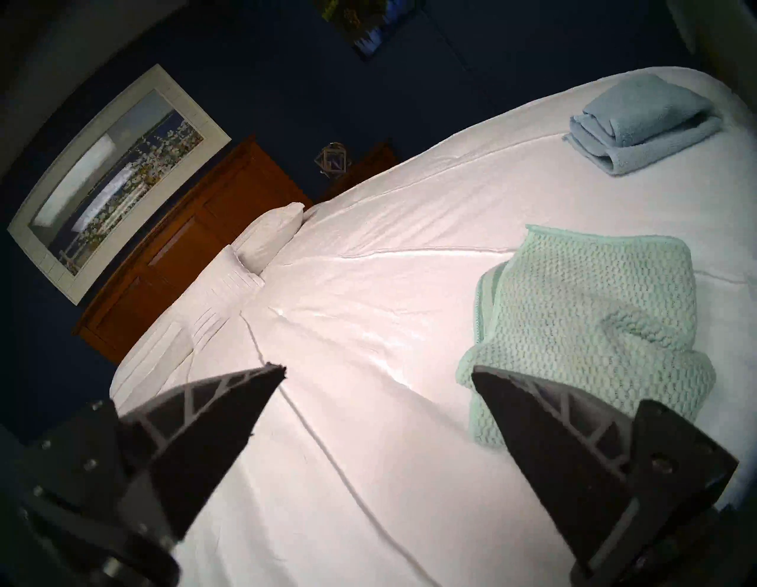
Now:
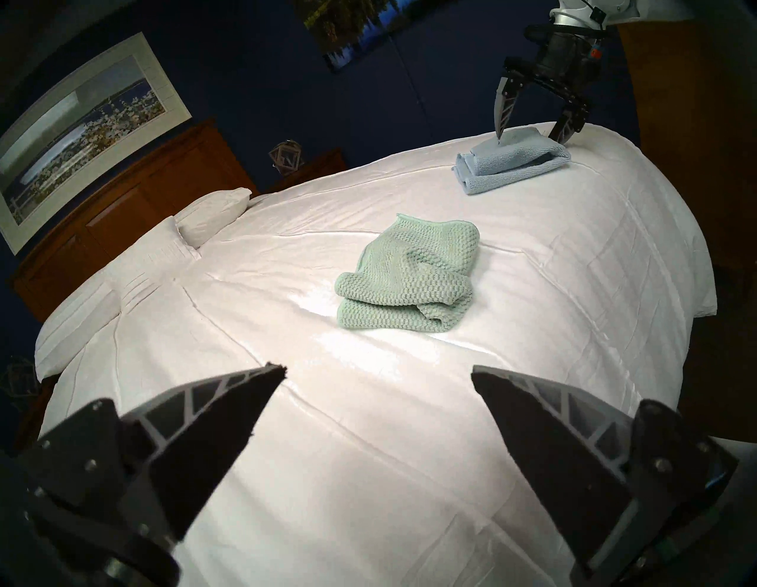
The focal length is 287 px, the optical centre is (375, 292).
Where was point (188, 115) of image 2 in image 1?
[228, 138]
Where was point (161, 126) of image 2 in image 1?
[203, 154]
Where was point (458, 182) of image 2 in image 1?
[584, 158]
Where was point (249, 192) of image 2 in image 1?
[301, 206]
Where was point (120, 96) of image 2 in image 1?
[154, 132]
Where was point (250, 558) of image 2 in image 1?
out of view
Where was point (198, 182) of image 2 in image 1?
[251, 203]
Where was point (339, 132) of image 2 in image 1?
[383, 123]
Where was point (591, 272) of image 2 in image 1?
out of view
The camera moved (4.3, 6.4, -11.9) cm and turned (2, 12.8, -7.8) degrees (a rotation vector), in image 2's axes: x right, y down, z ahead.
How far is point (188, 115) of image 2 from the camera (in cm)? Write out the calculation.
Match in image 1: (228, 138)
Lens distortion: too large to triangulate
Depth ~ 162.1 cm
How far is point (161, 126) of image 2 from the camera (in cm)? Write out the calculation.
Match in image 1: (203, 154)
Lens distortion: too large to triangulate
Depth ~ 153.3 cm
